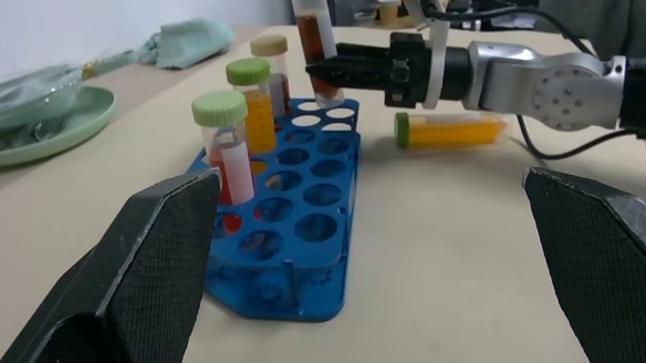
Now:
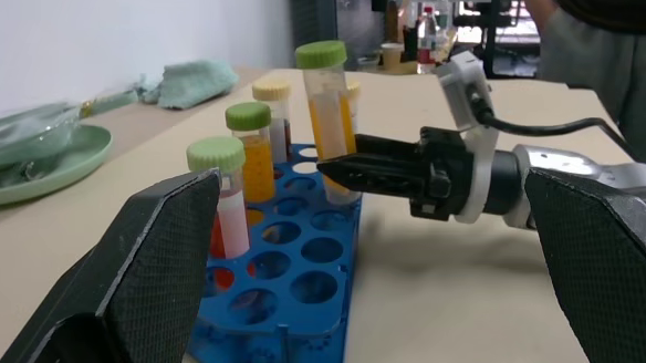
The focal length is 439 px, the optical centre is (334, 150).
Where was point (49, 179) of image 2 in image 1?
[57, 140]
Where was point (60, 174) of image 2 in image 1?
[67, 134]
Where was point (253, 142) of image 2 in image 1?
[254, 96]
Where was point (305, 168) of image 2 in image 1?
[304, 121]
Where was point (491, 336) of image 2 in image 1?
[479, 268]
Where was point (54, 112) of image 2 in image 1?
[57, 74]
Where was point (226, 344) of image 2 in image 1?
[237, 281]
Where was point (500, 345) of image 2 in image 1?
[487, 276]
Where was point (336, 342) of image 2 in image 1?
[338, 277]
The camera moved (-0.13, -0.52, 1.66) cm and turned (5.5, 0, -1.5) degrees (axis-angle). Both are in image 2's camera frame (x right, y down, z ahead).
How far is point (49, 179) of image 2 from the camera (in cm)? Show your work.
Same point in image 1: (57, 140)
Lens distortion: small
Without the rotation = (57, 140) rotated by (-5.5, 0, 1.5) degrees = (56, 175)
Shift in x = 56 - 49 = 7 px, too small to triangulate
Depth ≈ 45.8 cm
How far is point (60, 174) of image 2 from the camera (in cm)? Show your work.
Same point in image 1: (67, 134)
Lens distortion: small
Without the rotation = (67, 134) rotated by (-5.5, 0, 1.5) degrees = (67, 169)
Shift in x = 67 - 60 = 7 px, too small to triangulate
Depth ≈ 46.5 cm
